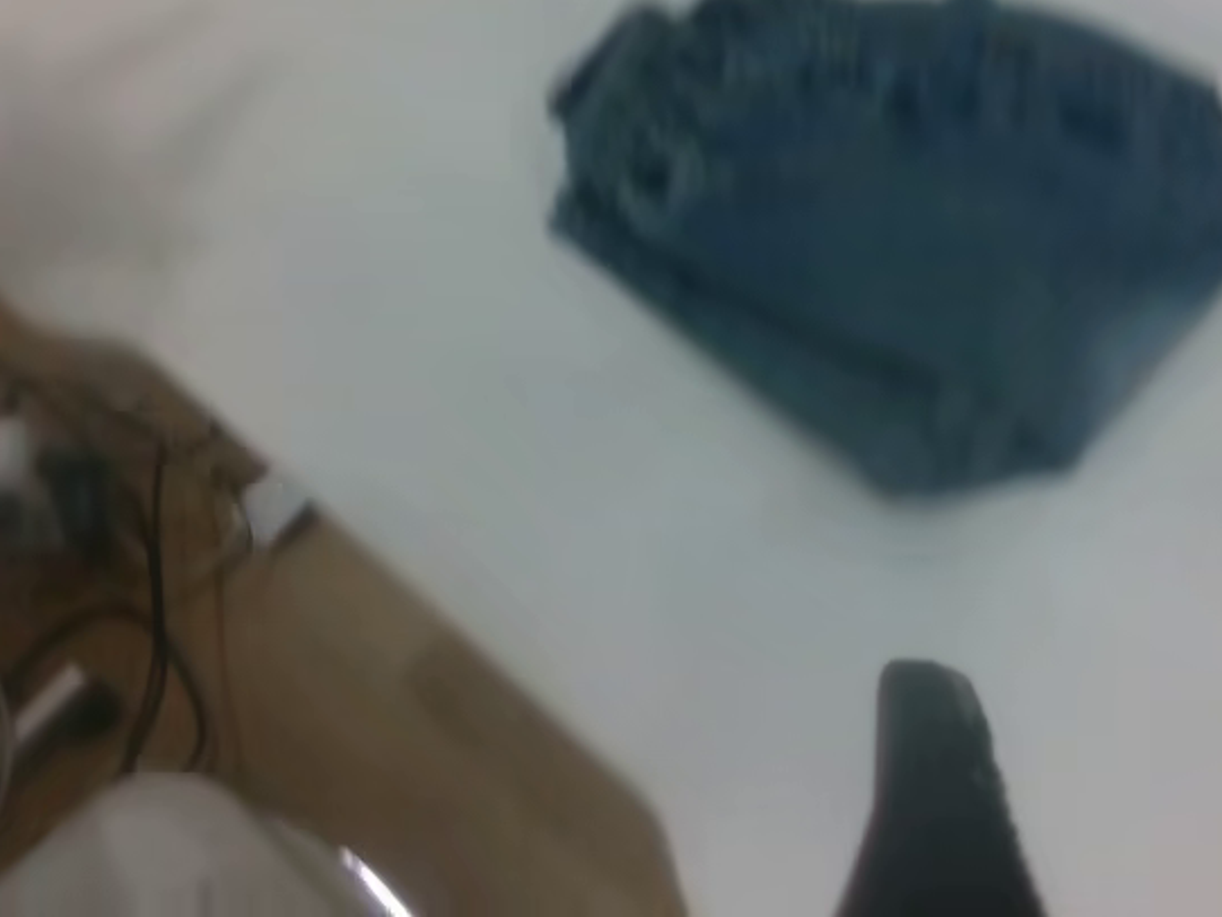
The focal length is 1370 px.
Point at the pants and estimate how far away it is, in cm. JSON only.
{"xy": [920, 238], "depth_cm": 58.6}
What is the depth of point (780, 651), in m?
0.530
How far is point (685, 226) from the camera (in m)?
0.592
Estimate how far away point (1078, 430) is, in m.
0.552
